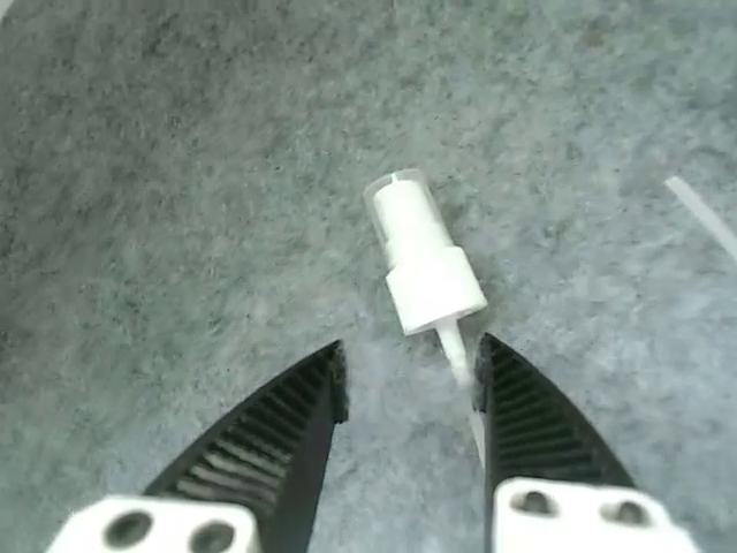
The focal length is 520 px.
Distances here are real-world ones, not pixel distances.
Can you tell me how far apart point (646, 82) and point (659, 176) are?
0.083 ft

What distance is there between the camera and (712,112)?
132mm

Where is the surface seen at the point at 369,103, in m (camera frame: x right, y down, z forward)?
(0.000, -0.053, 0.159)

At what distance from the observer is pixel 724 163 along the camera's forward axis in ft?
0.430

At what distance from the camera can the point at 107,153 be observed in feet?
0.615

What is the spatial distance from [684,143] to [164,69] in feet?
0.537

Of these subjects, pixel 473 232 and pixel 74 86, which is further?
pixel 74 86

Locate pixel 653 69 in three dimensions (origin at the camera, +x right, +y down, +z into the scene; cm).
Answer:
(7.5, -5.4, 13.7)

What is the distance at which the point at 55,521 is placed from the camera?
189mm

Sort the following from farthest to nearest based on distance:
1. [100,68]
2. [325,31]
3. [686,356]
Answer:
[100,68] > [325,31] > [686,356]

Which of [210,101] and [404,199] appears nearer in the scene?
[404,199]

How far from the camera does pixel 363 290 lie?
15.8 centimetres

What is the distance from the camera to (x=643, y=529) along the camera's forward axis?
0.070 metres

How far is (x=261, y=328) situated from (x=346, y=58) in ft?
0.292

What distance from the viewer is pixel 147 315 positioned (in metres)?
0.180

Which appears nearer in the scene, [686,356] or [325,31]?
[686,356]

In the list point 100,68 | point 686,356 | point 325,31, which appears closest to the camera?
point 686,356

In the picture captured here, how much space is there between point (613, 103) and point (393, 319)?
0.084 meters

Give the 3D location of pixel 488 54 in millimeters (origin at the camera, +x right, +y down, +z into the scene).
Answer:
(34, -63, 149)

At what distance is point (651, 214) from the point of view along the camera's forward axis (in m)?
0.136

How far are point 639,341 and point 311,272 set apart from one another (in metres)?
0.094

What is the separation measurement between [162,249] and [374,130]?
3.28 inches

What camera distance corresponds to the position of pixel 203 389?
0.173 meters
